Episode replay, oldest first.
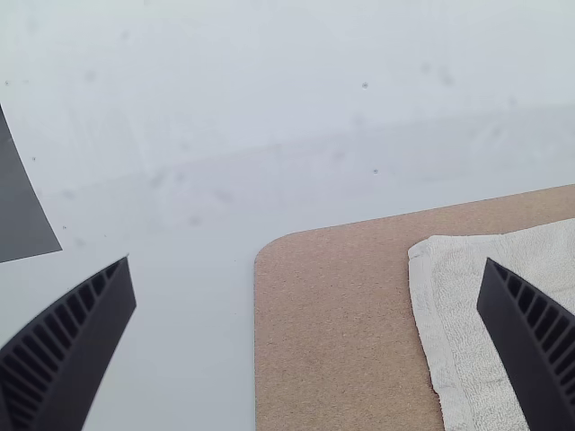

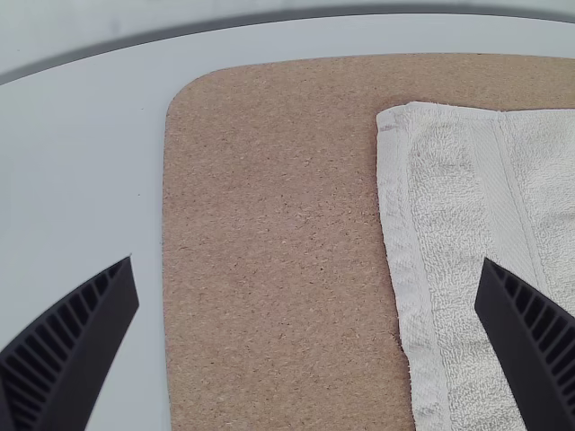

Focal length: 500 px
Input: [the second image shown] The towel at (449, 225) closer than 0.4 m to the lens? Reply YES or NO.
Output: YES.
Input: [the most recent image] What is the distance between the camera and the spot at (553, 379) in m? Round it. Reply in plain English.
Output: Somewhere near 0.08 m.
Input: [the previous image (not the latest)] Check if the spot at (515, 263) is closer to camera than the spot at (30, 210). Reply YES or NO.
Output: YES.
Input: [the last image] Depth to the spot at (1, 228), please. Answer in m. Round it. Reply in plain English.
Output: Its depth is about 0.27 m.
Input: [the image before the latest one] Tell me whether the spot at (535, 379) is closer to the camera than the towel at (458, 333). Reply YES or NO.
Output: YES.
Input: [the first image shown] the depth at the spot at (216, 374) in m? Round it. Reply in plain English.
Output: 0.34 m.
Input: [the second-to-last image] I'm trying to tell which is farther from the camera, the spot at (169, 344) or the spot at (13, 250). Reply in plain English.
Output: It would be the spot at (13, 250).
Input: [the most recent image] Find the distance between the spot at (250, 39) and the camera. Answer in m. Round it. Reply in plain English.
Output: Maybe 0.33 m.
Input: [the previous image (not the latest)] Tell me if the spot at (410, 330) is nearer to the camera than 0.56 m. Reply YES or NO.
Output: YES.
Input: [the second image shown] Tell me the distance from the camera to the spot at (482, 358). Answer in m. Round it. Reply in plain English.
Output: 0.23 m from the camera.
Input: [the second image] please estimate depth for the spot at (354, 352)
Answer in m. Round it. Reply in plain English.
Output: Depth: 0.23 m.
